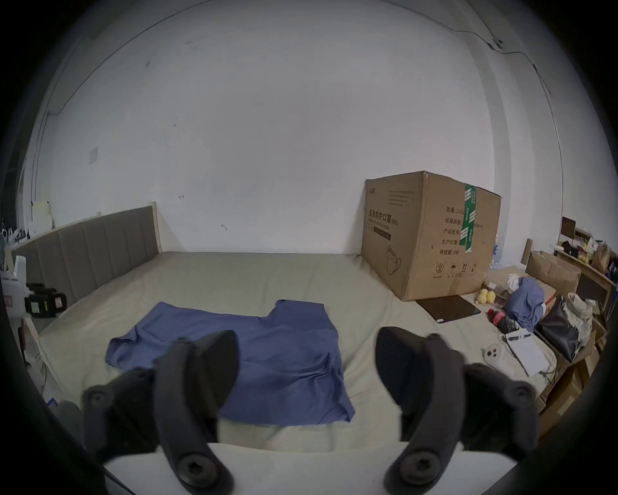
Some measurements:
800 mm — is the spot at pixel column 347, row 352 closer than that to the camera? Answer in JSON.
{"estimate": true}

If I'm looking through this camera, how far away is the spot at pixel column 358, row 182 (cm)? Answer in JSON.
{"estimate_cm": 109.4}

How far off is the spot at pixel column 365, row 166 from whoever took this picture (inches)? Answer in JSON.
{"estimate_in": 41.9}

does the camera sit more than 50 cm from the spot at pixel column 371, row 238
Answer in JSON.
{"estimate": true}

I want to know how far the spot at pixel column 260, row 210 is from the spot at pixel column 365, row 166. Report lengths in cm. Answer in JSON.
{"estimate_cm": 73.0}

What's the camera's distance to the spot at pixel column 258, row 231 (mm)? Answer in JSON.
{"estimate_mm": 1154}

